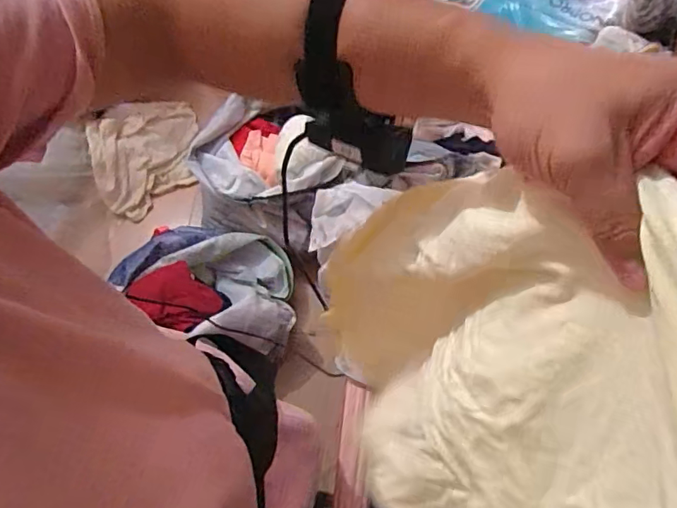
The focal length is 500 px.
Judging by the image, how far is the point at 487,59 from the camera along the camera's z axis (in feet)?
0.708

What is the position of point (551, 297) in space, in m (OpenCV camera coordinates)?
(0.104, 0.021, 0.246)

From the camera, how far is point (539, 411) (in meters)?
0.254

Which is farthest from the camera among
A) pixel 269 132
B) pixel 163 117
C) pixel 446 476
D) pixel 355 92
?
pixel 163 117

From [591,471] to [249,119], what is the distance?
1401mm

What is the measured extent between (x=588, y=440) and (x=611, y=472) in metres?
0.016

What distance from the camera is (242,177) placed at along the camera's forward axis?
1.343 meters

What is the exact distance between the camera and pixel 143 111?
1.679 metres

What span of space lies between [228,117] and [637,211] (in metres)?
1.400

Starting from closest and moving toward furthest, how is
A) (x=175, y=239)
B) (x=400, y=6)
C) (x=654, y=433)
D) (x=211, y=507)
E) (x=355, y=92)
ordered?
(x=654, y=433) → (x=400, y=6) → (x=355, y=92) → (x=211, y=507) → (x=175, y=239)

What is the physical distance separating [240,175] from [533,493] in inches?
46.75

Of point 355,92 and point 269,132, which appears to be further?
point 269,132

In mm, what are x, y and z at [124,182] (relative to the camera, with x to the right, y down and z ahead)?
(-666, -223, 1562)

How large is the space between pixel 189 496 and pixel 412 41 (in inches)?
13.17

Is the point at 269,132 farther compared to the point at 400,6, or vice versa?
the point at 269,132

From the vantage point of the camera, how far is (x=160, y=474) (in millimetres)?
348

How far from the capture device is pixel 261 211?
1357 millimetres

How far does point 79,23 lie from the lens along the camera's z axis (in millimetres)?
272

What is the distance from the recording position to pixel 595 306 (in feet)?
0.746

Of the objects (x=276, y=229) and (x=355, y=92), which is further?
(x=276, y=229)

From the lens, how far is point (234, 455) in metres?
0.424

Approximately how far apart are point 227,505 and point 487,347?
248mm

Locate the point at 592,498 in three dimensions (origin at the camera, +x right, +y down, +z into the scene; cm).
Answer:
(11.8, 11.4, 23.3)
